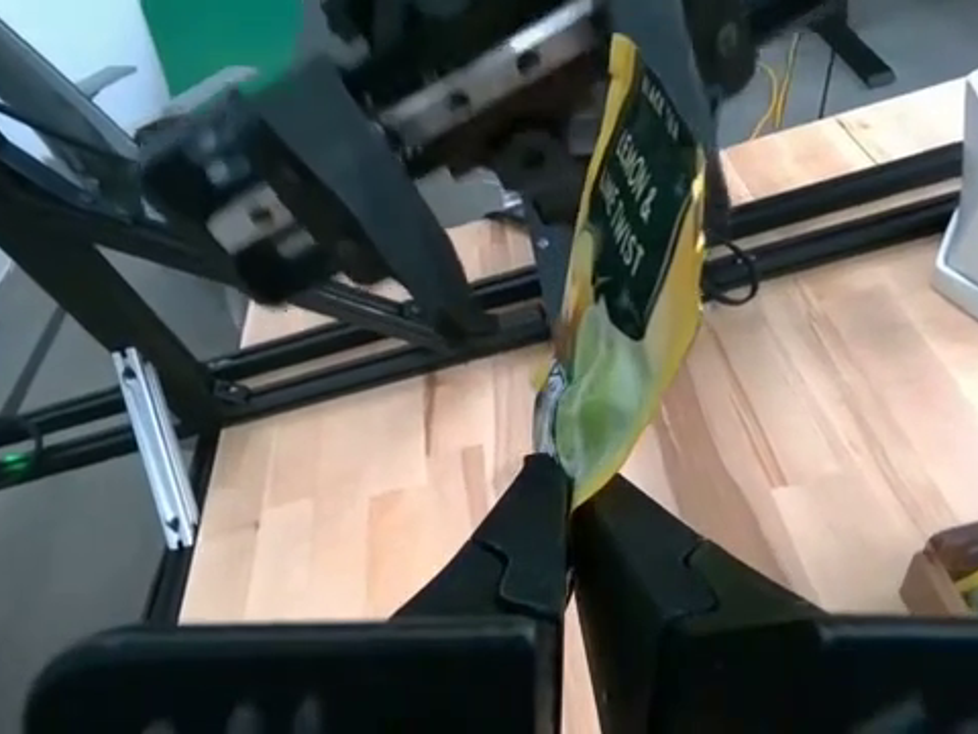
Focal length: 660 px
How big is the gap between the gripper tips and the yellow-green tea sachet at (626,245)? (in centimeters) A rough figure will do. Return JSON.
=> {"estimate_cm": 4}
